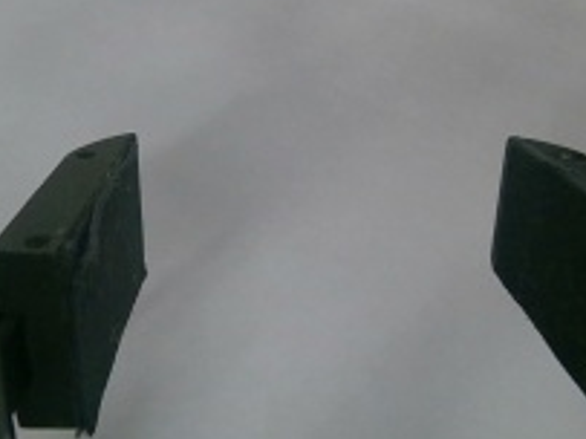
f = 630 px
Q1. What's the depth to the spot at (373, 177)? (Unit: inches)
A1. about 8 inches

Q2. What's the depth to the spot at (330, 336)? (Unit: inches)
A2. about 7 inches

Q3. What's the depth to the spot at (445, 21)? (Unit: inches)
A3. about 9 inches

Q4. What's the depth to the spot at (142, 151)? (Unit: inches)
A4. about 7 inches

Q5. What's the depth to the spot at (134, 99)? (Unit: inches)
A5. about 7 inches

